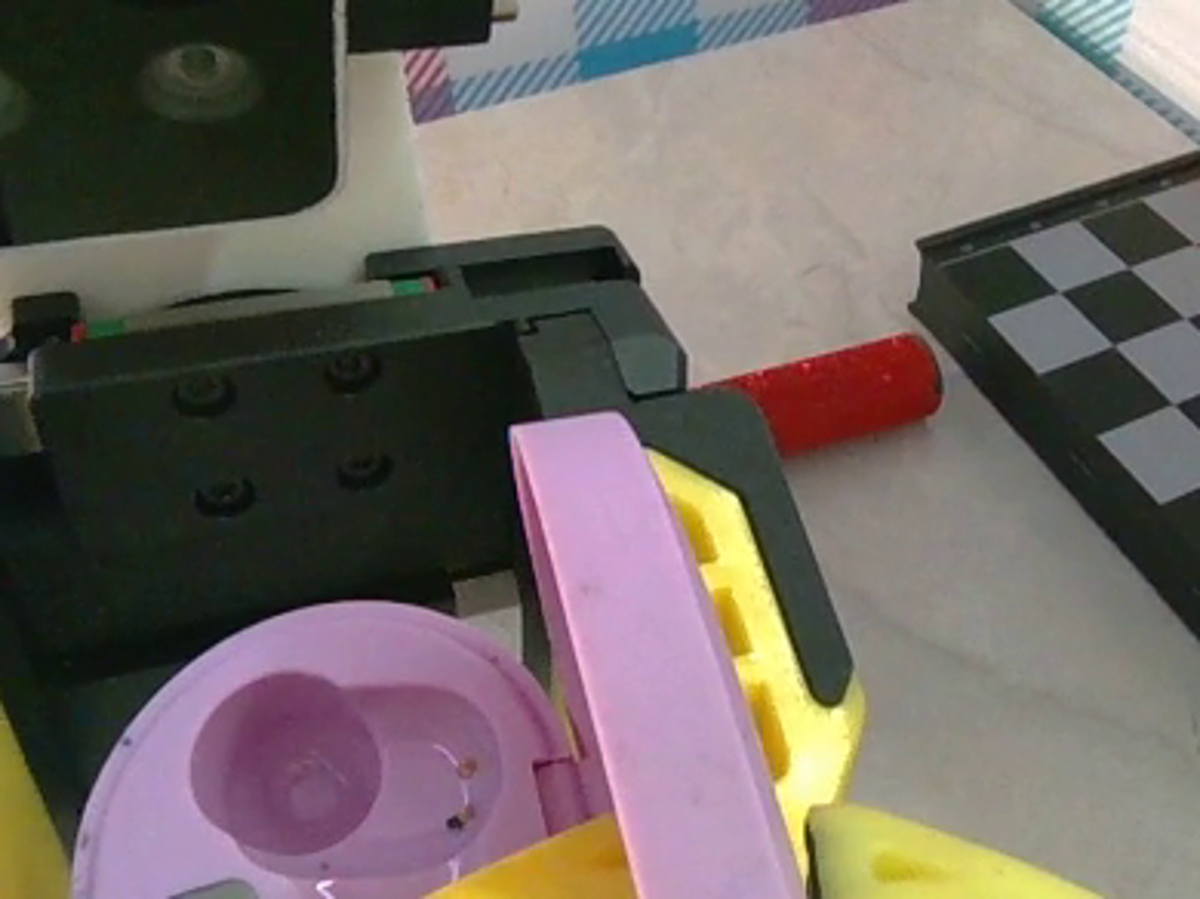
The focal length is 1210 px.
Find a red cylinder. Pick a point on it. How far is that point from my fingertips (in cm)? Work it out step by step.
Where the fingertips would meet: at (768, 867), depth ~ 9.3 cm
Red cylinder: at (826, 398), depth ~ 51.6 cm
Forward = object depth - fingertip depth = 51.6 - 9.3 = 42.3 cm
Right of the fingertips ~ 3.1 cm
Down from the fingertips ~ -4.0 cm
Total distance = sqrt(forward**2 + right**2 + down**2) = sqrt(42.3**2 + 3.1**2 + (-4.0)**2) = 42.6 cm
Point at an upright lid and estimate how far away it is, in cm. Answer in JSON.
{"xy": [656, 688], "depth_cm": 7.6}
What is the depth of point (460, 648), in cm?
11.3
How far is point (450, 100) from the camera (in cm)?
78.4
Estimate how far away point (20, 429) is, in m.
0.129
